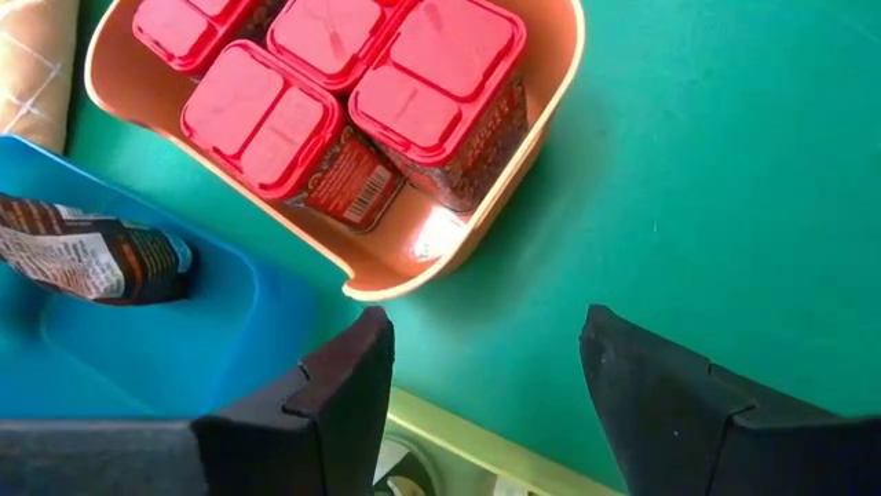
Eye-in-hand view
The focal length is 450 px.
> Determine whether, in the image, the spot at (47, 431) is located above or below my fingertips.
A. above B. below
B
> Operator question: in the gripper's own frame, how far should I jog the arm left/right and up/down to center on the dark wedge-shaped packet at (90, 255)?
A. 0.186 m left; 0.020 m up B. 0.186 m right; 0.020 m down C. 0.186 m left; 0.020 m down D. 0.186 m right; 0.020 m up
C
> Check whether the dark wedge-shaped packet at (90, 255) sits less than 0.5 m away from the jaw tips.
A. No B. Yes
B
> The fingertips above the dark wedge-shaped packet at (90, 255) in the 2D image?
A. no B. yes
A
